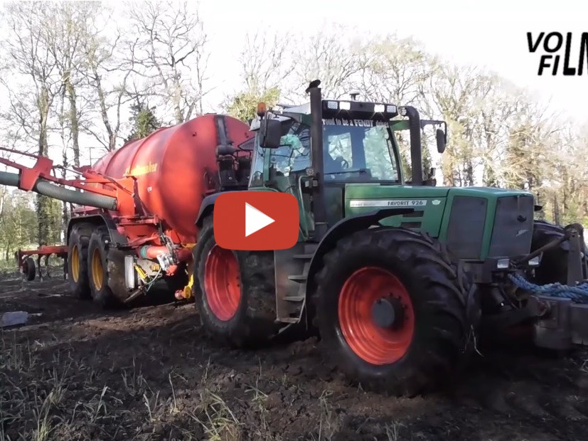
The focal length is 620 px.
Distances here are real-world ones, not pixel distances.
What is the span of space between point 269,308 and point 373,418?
204 centimetres

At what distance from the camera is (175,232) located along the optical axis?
28.6ft

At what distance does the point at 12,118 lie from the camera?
28.3 m

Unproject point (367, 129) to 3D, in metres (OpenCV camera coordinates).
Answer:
(0.72, -0.89, 6.16)

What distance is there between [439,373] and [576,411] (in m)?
0.88

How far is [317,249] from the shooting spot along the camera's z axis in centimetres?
513

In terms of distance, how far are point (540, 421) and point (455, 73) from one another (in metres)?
27.7

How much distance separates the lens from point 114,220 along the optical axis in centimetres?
972

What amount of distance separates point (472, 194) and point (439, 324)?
125 centimetres

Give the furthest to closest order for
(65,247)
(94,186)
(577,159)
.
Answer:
1. (577,159)
2. (65,247)
3. (94,186)

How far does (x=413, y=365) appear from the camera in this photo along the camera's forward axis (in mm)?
4336

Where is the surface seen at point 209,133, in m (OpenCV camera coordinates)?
(-1.16, -1.19, 8.43)

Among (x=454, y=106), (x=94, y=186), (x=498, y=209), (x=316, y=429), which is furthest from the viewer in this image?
(x=454, y=106)

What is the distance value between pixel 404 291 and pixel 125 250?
18.6ft

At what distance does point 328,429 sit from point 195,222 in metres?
4.63

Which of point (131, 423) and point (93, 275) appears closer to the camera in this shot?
point (131, 423)

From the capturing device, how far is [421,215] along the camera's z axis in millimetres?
5192

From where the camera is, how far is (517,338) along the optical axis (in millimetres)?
4760

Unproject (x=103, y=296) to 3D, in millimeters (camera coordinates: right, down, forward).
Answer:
(-3046, 1222, 9768)

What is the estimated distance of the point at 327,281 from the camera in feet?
16.3

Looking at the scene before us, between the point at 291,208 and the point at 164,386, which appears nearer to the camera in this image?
the point at 164,386

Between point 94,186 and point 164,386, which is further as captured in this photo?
point 94,186

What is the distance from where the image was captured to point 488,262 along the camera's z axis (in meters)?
4.61
